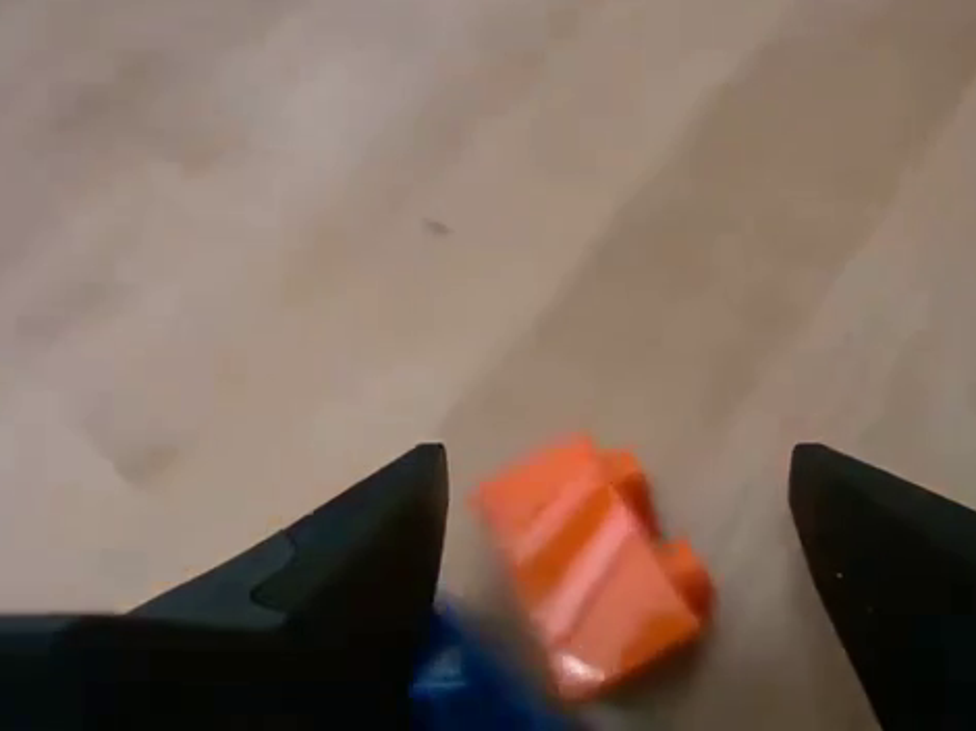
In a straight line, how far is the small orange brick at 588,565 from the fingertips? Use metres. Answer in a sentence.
The distance from the fingertips to the small orange brick at 588,565 is 0.016 m.

